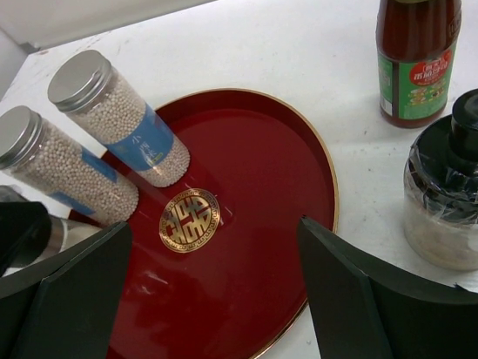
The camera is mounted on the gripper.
How long do you think the small grey-lidded jar at [88, 89] is? I need it in centimeters.
15.5 centimetres
What does the small grey-lidded jar at [88, 89] measure across? I need it in centimeters.
5.4 centimetres
What's the range from the camera to the red tray at [202, 310]? I need it in centimeters.
29.9 centimetres
The sauce bottle at [419, 16] and the small grey-lidded jar at [88, 89]: which one is nearer to the camera?
the sauce bottle
